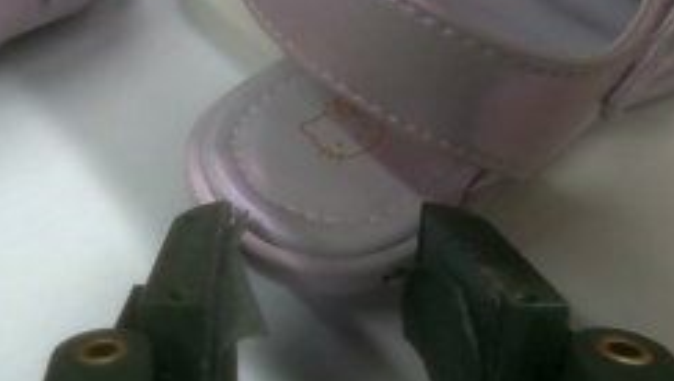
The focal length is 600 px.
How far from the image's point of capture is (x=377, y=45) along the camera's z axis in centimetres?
9.5

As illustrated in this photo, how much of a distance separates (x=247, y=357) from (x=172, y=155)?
0.180 ft

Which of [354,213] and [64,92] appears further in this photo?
[64,92]

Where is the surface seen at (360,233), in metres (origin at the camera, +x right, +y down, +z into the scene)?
(0.003, 0.007, 0.097)

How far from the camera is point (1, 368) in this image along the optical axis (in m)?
0.111

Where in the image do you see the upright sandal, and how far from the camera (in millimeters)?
(457, 56), 88 millimeters

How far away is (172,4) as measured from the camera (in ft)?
0.586

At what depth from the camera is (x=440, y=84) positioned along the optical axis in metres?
0.109

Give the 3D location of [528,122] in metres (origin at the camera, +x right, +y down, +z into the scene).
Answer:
(0.035, -0.012, 0.116)

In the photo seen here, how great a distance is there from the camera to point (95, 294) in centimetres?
12.3

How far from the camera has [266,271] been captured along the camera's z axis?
0.313ft

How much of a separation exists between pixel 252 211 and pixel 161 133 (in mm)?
65

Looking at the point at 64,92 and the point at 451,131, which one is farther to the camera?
the point at 64,92

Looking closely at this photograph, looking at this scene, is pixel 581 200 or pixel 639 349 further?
pixel 581 200

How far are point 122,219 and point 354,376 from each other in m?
0.063

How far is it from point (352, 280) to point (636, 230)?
83 mm

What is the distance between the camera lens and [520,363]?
2.88 inches

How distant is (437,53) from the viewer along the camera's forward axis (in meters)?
0.088
